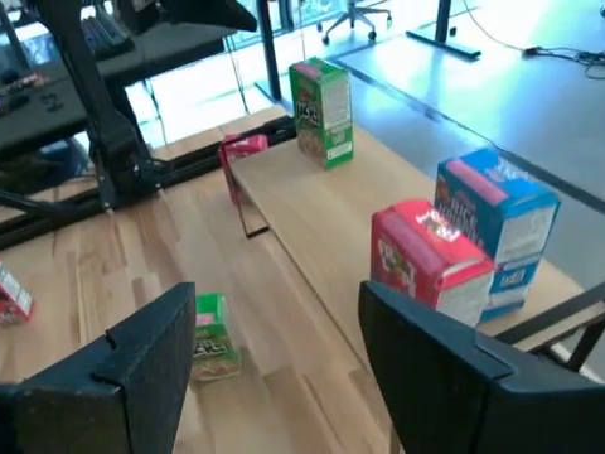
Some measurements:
> quick check: the green box seen at (318, 80) left or right of the tool tip
Right.
> Operator question: is the blue box seen at (494, 202) to the gripper's left in this view? (yes/no)
No.
> How far ahead of the fingertips, along the approach axis, is the blue box seen at (494, 202)? (in centimetres)
15.8 centimetres.
